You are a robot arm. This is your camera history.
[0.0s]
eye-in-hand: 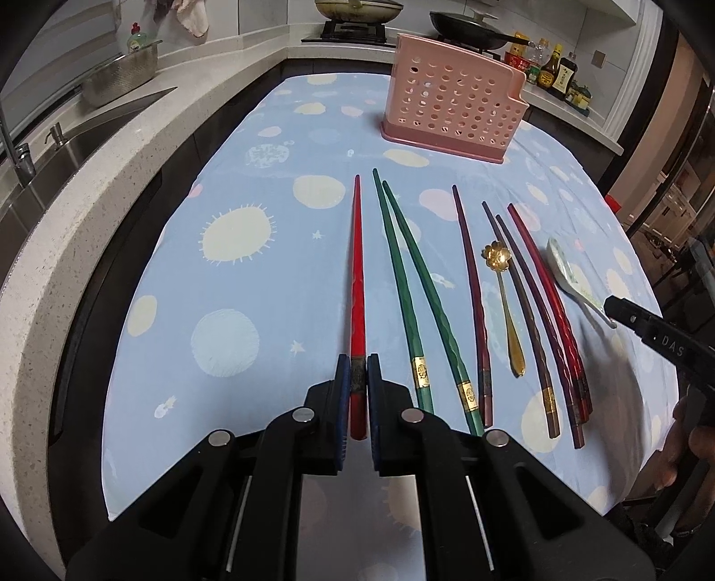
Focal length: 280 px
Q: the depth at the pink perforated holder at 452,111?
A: 27.4cm
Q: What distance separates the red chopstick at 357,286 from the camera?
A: 18.7cm
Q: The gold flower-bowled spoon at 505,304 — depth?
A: 20.0cm
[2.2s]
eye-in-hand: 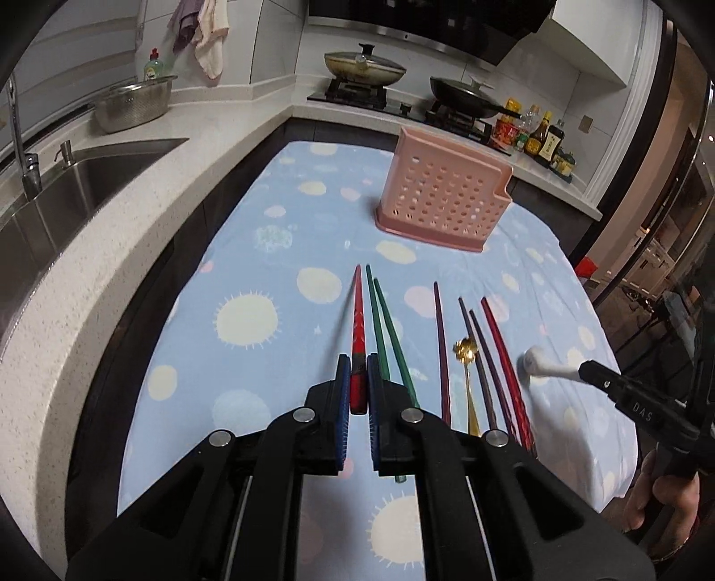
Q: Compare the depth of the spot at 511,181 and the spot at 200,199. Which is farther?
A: The spot at 511,181
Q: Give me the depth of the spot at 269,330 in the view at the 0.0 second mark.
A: 17.0cm
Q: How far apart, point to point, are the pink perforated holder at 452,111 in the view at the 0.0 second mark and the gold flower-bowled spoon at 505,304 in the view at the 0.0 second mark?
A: 24.4cm
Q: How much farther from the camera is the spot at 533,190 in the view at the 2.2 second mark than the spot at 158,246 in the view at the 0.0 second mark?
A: 62.5cm
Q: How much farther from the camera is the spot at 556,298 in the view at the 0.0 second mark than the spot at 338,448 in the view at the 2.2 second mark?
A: 14.2cm
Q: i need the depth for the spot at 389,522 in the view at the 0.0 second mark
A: 11.3cm
